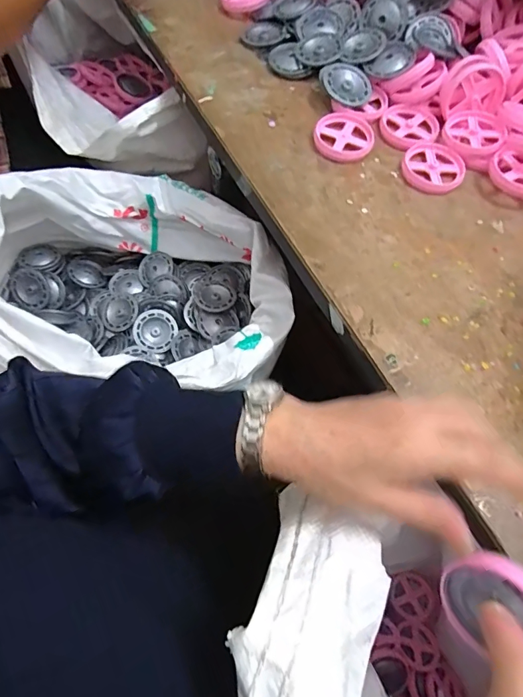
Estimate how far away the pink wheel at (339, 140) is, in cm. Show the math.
Edge pixels: (312, 137), (374, 137)
Physical size ≈ 6.7 cm
Size in pixels = 374 − 312 = 62 px
Focal length ≈ 420 px
Distance = focal length × physical size ÷ size in pixels = 420 × 6.7 ÷ 62 = 45.4 cm
